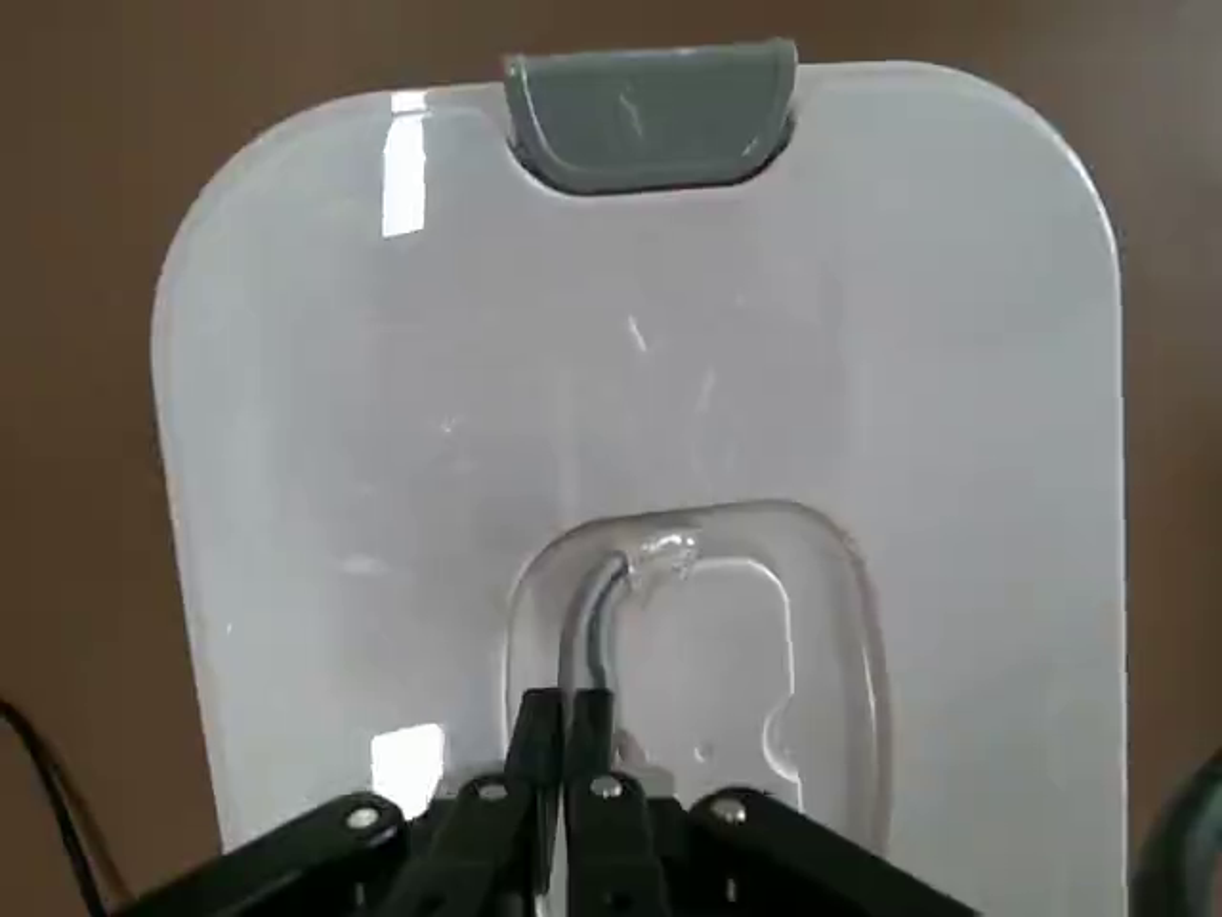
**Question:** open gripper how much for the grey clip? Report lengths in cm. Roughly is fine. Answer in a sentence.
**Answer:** The estimated width of the grey clip is 3 cm.

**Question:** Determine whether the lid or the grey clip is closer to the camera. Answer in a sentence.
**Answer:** Out of the lid and the grey clip, closest to the camera is the grey clip.

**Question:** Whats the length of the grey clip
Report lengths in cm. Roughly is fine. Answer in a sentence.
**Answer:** In the real world, the longest dimension of the grey clip is about 6 cm.

